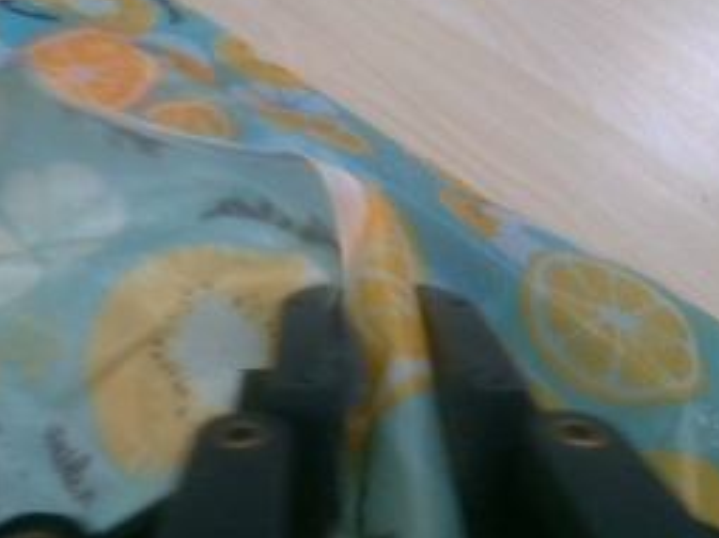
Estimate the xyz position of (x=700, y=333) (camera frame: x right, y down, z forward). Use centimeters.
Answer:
(8.9, 1.7, 16.6)

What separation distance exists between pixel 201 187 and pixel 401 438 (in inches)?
4.41

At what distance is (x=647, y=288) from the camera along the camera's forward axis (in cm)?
17.2

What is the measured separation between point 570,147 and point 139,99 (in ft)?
0.52

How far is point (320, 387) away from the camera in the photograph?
0.250 feet

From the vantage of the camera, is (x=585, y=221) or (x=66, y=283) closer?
(x=66, y=283)

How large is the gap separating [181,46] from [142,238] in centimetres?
11.0

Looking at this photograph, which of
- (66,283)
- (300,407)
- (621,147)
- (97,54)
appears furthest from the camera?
(621,147)

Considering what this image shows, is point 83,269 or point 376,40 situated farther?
point 376,40

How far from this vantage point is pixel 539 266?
6.61 inches

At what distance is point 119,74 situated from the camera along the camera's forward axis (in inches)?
7.78

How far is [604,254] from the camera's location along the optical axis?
0.22 m

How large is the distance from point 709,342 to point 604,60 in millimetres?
142

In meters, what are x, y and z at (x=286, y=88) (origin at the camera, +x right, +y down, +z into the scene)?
(-0.030, -0.072, 0.247)

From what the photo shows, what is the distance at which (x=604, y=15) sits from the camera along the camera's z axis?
0.27 meters

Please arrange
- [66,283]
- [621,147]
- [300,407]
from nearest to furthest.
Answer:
[300,407], [66,283], [621,147]

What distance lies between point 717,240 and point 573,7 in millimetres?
120

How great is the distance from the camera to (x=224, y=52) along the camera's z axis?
0.25 meters

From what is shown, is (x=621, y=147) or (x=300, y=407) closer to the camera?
(x=300, y=407)

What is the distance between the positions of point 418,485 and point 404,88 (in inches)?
8.16

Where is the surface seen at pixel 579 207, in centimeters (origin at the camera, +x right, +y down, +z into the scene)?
(7.9, -2.2, 23.0)

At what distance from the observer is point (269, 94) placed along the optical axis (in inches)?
9.32

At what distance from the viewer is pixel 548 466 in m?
0.06
